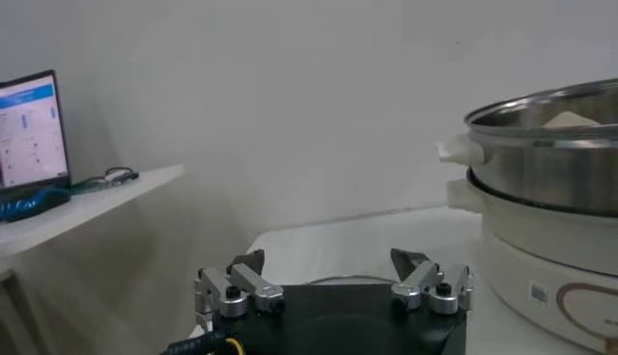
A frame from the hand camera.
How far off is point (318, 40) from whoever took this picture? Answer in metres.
I'd estimate 0.640 metres.
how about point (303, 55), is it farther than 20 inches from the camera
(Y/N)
Y.
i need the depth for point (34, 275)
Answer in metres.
0.940 metres.
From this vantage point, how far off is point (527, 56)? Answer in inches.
Estimated at 23.0 inches.
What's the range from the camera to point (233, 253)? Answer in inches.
About 31.7 inches.
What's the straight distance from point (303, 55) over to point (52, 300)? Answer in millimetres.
It comes to 1034 millimetres.
